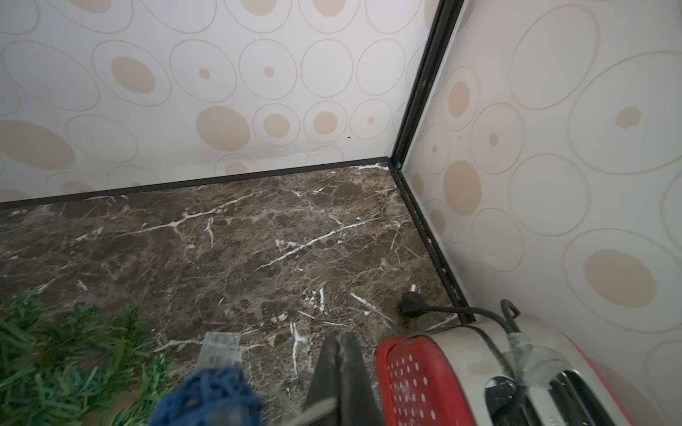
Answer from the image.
Which object, the spot at pixel x=250, y=15 or the spot at pixel x=389, y=245, has more distance to the camera? -> spot at pixel x=389, y=245
Depth-wise, the spot at pixel x=593, y=350 or the spot at pixel x=385, y=218: which comes first? -> spot at pixel x=593, y=350
What's the range from the camera to the spot at pixel x=294, y=67 (m)? Roughly is fine. Leave out the unit. -> 0.45
What's the depth to the spot at pixel x=216, y=231 (m)? Roughly is fine. Leave out the unit. -> 0.48
How far off is the spot at pixel x=153, y=94 from whoever took this picture (m)? Roughly is fine. Leave out the unit. -> 0.44
Between the spot at pixel x=250, y=15 and the spot at pixel x=153, y=94, how far is it (m)? Roughly is fine. Leave out the unit. -> 0.23
How far apart, point to point, are the spot at pixel x=593, y=350 and the spot at pixel x=216, y=231 (m)? Roughly is fine. Leave out the unit. -> 0.60
